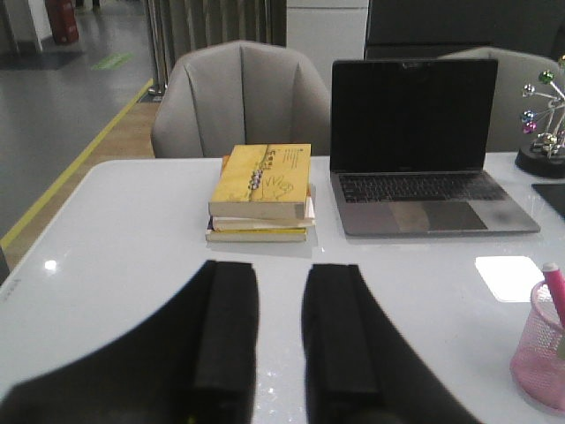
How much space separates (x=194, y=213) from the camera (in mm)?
733

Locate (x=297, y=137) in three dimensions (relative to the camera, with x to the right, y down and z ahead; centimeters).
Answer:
(3.7, -14.7, 115.4)

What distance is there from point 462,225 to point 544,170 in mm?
289

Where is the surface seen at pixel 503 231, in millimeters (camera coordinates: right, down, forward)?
(338, 61, 668)

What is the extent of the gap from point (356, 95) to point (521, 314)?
0.45m

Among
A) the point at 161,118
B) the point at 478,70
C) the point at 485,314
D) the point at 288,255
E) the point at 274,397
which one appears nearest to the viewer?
the point at 274,397

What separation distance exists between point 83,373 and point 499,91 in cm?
122.1

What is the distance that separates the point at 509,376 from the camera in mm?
452

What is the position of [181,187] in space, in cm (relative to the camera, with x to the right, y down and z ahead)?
(-19.0, -0.9, 80.9)

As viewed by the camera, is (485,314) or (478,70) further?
(478,70)

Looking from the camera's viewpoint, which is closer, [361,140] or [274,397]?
[274,397]

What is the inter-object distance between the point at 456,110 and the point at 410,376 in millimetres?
814

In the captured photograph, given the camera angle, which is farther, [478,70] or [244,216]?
[478,70]

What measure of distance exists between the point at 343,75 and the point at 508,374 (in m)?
0.53

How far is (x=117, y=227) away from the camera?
0.70m

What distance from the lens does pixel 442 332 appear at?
19.85 inches

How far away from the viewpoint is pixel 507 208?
72.4 centimetres

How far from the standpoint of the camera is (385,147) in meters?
0.83

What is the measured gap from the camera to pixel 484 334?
0.50 m

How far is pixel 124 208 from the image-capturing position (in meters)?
0.74

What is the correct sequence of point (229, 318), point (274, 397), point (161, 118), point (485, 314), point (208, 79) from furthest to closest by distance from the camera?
1. point (208, 79)
2. point (161, 118)
3. point (485, 314)
4. point (274, 397)
5. point (229, 318)

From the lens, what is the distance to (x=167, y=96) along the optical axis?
108.3 centimetres

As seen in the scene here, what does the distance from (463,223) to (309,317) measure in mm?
649
